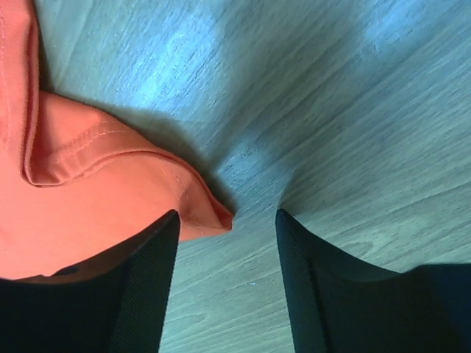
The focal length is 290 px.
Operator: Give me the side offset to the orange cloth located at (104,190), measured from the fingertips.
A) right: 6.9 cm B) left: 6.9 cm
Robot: B
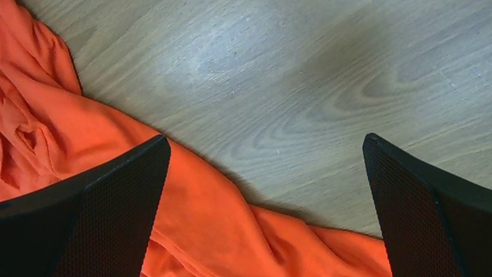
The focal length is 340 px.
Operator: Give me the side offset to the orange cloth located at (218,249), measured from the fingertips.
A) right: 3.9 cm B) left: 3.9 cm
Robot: B
